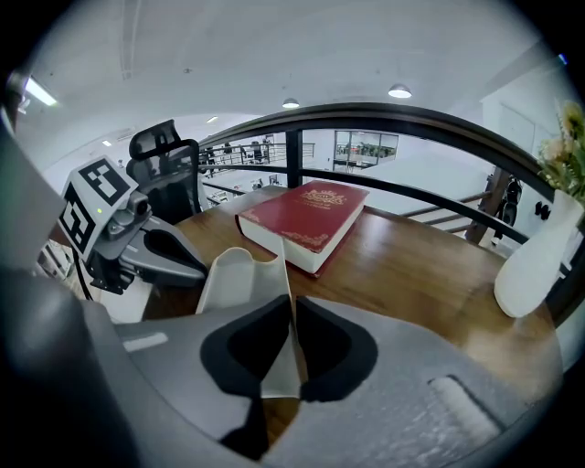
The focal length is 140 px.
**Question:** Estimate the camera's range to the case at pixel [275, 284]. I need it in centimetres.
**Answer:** 16.2

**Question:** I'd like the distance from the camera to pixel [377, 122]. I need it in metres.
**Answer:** 0.288

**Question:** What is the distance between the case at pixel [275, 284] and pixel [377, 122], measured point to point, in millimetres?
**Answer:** 464

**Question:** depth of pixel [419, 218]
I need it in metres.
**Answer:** 1.313

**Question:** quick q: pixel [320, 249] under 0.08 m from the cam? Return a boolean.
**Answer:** false

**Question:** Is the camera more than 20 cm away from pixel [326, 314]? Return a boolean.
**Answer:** false

